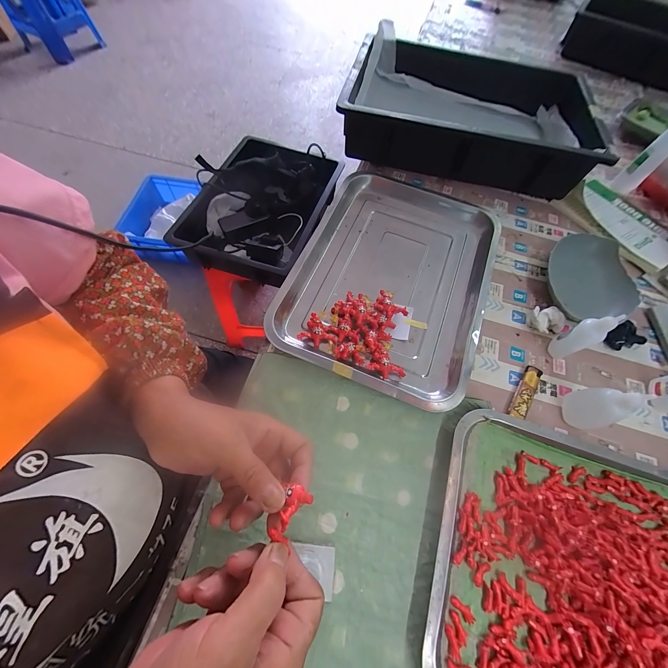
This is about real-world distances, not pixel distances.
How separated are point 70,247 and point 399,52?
0.70 m

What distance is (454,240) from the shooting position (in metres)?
0.45

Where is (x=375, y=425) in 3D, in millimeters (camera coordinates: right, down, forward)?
(49, 108, 336)

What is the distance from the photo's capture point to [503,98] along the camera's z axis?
0.60 meters

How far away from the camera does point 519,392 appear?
349 mm

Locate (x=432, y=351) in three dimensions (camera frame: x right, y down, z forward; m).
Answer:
(0.132, 0.023, 0.380)

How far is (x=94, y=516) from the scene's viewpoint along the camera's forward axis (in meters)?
0.21

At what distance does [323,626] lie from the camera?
0.26 metres

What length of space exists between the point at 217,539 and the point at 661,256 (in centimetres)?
73.1

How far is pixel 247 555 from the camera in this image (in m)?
0.20

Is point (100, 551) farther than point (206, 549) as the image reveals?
No

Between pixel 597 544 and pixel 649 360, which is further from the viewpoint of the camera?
pixel 649 360

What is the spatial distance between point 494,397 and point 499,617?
0.21 metres

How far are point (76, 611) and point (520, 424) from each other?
16.28 inches

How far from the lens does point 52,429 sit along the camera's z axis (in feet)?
0.64

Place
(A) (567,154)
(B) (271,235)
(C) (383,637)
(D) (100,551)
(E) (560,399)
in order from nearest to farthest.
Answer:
(D) (100,551) < (C) (383,637) < (E) (560,399) < (A) (567,154) < (B) (271,235)

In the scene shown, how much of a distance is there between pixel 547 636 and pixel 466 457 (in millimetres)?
153

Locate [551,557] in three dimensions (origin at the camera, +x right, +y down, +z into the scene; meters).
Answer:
(0.212, 0.217, 0.277)

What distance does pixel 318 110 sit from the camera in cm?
202.2

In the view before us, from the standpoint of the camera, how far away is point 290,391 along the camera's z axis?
341mm

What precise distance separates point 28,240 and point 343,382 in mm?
313

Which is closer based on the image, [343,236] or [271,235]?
[343,236]

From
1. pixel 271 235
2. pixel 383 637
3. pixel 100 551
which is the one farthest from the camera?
pixel 271 235
